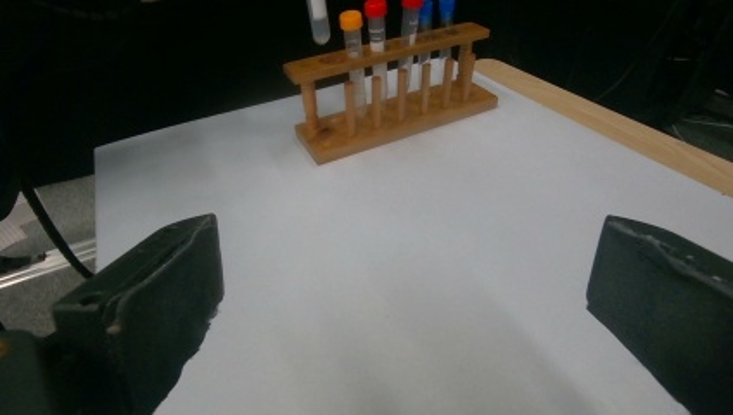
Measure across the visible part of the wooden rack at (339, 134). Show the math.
Physical size ~ 8.9 cm
Edges: (385, 51), (404, 135)
Apparent size = sqrt((404 - 385)**2 + (135 - 51)**2) = 86 px
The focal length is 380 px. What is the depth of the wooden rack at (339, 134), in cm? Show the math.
Depth = focal length * physical size / apparent size = 380 * 8.9 / 86 = 39.3 cm
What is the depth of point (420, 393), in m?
0.217
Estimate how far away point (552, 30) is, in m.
1.320
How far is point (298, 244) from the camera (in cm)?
30.7
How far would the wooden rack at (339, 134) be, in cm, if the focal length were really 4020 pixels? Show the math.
Depth = focal length * physical size / apparent size = 4020 * 8.9 / 86 = 416.0 cm
